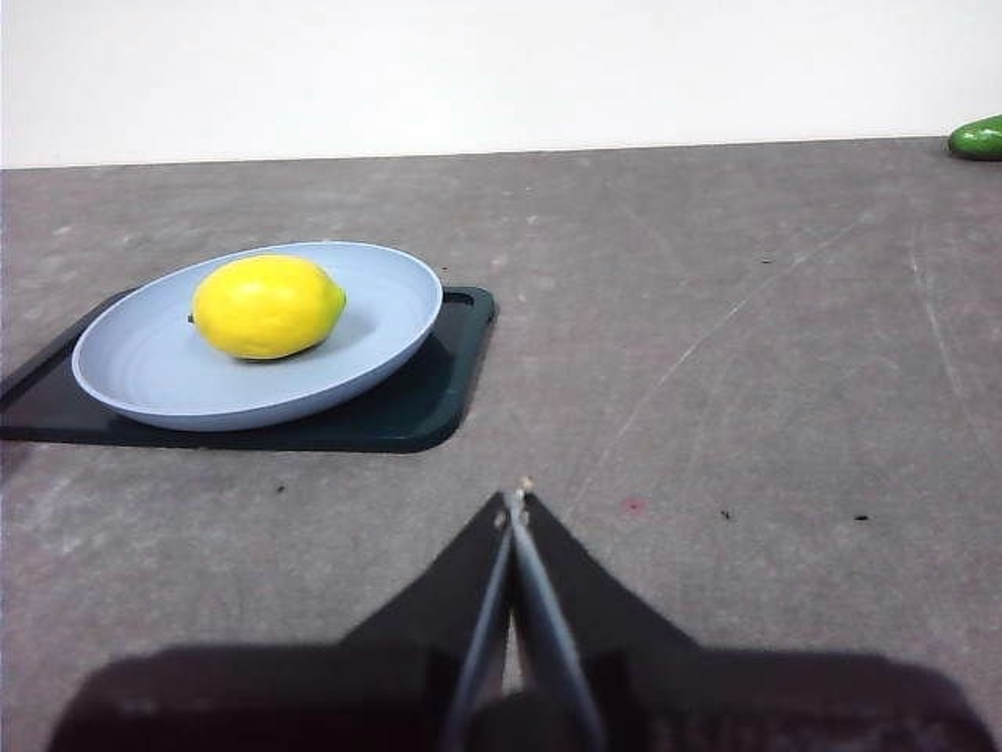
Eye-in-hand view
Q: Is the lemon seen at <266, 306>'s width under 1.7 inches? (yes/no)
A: no
